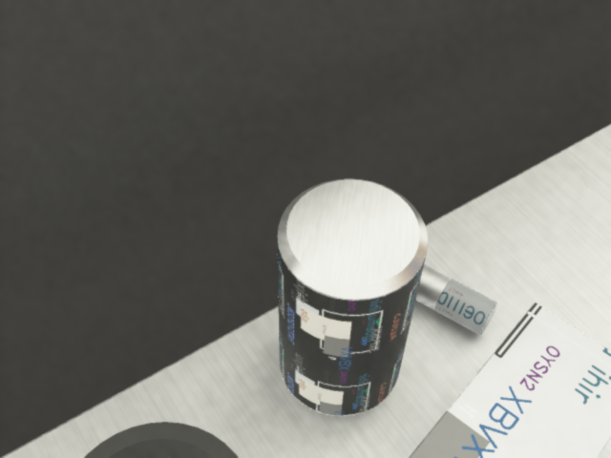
Out of the surface at [394, 273] and the surface at [450, 384], the one further from the camera is the surface at [450, 384].
Of the surface at [350, 392] and the can at pixel [347, 293], the more distant from the viewpoint is the surface at [350, 392].
The surface at [31, 456] lies at roughly 0.42m from the camera.
The z-distance from the camera to the surface at [319, 362] is 0.39m.
The z-distance from the camera to the surface at [47, 165] is 0.47m.
The can at pixel [347, 293] and the surface at [319, 362] are 0.06m apart.
The picture puts the surface at [288, 389] at a depth of 0.44m.
